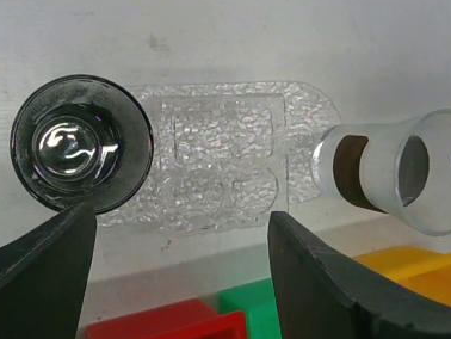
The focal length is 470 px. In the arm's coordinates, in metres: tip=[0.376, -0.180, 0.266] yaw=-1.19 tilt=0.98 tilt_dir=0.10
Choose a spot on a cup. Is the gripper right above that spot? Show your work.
Cup: at (393, 170)
Where the gripper would land: (91, 197)
Offset right in the image ≈ 0.170 m
Offset up in the image ≈ 0.019 m
Image right, in the arm's axes = (cos(yaw), sin(yaw)) = (cos(-1.19), sin(-1.19)) = (0.372, -0.928)
Image up, in the arm's axes = (-sin(yaw), cos(yaw)) = (0.928, 0.372)
Move = offset right × image right + offset up × image up = 0.170 × (0.372, -0.928) + 0.019 × (0.928, 0.372) = (0.081, -0.151) m
New position = tip + move = (0.376, -0.180) + (0.081, -0.151) = (0.457, -0.331) m
Distance to move = √(0.081² + (-0.151)²) = 0.171 m
Lined up (within 0.02 m)? 0.171 ≥ 0.02, so no
